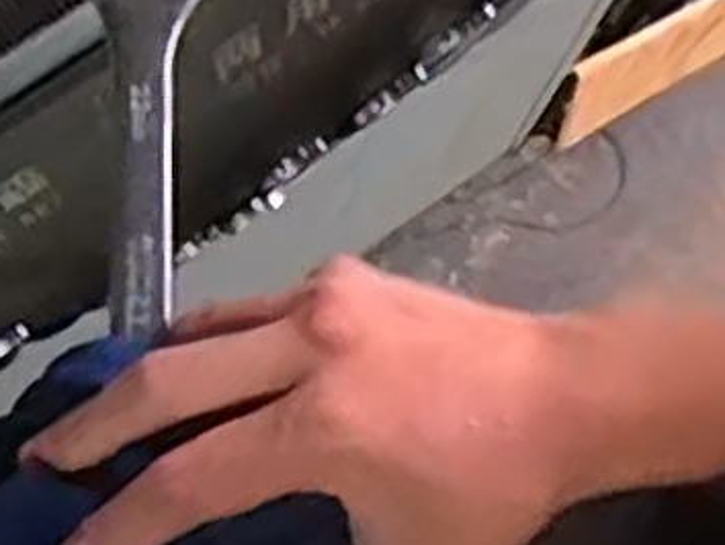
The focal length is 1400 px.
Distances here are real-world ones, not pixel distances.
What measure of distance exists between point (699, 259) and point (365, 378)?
4.033 ft

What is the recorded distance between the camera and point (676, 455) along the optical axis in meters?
0.38

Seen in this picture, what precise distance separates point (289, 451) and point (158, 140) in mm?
116

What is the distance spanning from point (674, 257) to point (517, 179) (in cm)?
19.0

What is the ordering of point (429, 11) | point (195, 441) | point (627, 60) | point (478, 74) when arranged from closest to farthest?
point (195, 441) → point (429, 11) → point (478, 74) → point (627, 60)

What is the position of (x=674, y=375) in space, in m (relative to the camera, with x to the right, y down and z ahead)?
(0.083, 0.028, 0.381)

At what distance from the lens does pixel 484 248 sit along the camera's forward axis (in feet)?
4.97

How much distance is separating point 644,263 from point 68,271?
105.0 centimetres

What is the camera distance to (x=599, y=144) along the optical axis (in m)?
1.54

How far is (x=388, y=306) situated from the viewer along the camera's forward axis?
38.6 cm

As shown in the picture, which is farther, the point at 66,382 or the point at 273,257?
the point at 273,257

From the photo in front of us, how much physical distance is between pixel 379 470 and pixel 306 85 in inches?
10.71

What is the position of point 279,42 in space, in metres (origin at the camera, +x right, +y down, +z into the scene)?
(-0.034, -0.093, 0.568)

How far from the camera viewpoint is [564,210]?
5.029ft

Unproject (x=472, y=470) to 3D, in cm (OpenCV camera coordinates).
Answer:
(2.9, 5.2, 37.2)

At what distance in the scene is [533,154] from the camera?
1.54 m

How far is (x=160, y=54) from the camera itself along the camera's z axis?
1.404ft

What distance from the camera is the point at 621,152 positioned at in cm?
154.9

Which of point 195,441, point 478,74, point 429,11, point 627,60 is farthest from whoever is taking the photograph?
point 627,60

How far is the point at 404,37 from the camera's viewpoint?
0.62m

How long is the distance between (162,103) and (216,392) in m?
0.11

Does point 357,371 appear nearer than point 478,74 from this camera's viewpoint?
Yes
